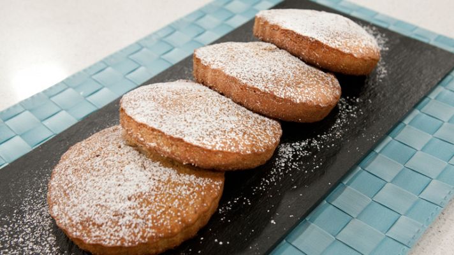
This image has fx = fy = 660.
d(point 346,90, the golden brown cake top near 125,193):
20.3 cm.
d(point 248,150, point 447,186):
14.1 cm.
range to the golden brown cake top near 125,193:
38.0 cm.
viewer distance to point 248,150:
39.8 cm.
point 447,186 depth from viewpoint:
43.9 cm.
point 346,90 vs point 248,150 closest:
Point 248,150.
